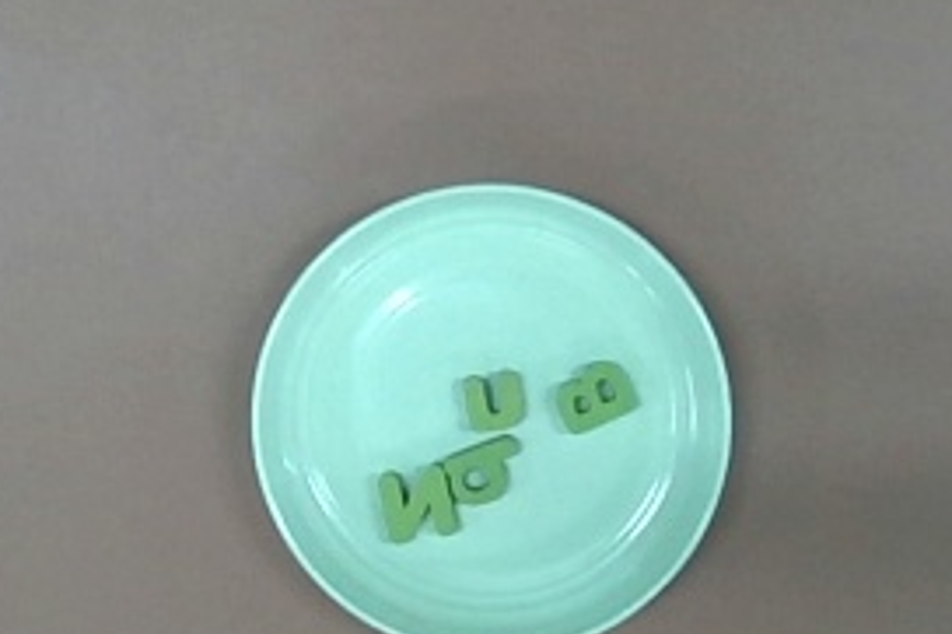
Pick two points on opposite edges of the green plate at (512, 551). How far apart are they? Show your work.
True size ≈ 20.0 cm
Edges: (253, 422), (729, 422)
Size in pixels = 729 - 253 = 476 px
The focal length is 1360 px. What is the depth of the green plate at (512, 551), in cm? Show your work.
Distance = focal length × true size / size in pixels = 1360 × 20.0 / 476 = 57.1 cm
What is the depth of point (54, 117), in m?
0.60
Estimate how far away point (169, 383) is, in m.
0.60
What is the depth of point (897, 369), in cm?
58.2
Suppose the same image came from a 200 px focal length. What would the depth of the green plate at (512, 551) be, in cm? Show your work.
Distance = focal length × true size / size in pixels = 200 × 20.0 / 476 = 8.4 cm
